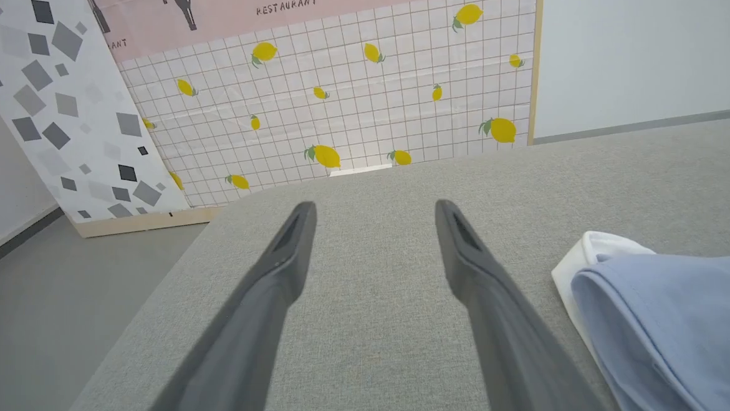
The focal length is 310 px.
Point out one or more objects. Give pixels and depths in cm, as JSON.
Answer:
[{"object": "shirt", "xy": [681, 324], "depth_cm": 17.3}]

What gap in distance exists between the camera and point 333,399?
225 mm

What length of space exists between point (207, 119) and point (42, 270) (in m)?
0.994

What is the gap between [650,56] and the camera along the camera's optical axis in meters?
0.996

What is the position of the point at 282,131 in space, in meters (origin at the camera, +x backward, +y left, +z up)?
(-0.998, 0.275, 0.249)

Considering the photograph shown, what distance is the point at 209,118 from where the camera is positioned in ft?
3.210

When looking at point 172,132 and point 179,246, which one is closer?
point 172,132

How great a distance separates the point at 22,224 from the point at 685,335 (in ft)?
7.392

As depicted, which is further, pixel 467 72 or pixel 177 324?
pixel 467 72

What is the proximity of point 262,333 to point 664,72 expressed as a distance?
60.85 inches

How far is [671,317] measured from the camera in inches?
6.87

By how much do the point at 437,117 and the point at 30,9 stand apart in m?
1.264

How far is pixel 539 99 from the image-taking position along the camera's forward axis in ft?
3.572

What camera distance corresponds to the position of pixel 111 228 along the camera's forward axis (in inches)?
49.76

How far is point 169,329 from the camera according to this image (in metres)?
0.310

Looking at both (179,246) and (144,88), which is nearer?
(144,88)

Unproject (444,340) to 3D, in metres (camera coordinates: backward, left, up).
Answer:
(-0.241, -0.062, -0.105)

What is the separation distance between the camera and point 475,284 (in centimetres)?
8.0
